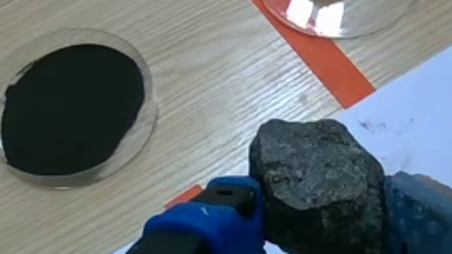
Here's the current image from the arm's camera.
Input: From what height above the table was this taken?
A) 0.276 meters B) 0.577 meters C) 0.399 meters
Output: A) 0.276 meters
